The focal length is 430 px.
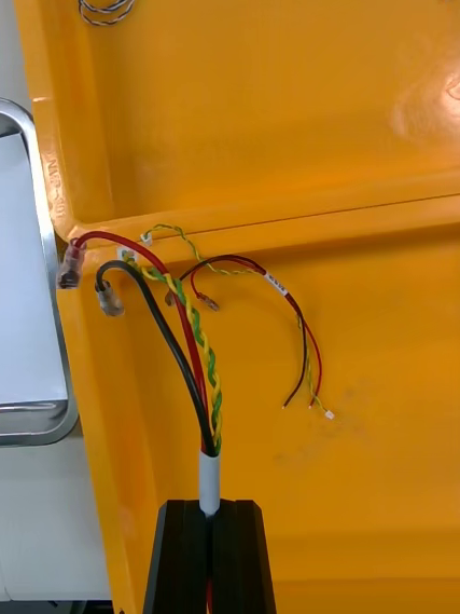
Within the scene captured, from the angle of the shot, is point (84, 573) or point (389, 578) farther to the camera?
point (84, 573)

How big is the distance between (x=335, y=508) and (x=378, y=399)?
9.4cm

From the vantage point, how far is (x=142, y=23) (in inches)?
11.83

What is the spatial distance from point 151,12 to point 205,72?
0.058 metres

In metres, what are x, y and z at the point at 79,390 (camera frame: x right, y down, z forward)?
(-0.099, 0.054, 0.274)

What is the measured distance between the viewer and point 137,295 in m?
0.329

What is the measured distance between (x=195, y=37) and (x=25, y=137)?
0.465 ft

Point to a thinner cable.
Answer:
(302, 332)

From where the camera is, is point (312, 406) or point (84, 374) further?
point (312, 406)

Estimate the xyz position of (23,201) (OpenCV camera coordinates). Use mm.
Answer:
(-163, -83, 327)

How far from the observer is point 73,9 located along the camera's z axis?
0.953 ft

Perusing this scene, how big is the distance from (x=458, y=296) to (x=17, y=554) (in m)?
0.428

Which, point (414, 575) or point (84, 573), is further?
point (84, 573)

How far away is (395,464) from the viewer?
12.84 inches

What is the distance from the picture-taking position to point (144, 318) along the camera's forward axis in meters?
0.331

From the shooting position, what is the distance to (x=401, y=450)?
32.4 centimetres

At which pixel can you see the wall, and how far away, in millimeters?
[287,216], 249 millimeters

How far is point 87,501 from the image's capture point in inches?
14.18

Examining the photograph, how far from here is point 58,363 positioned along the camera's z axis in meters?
0.343
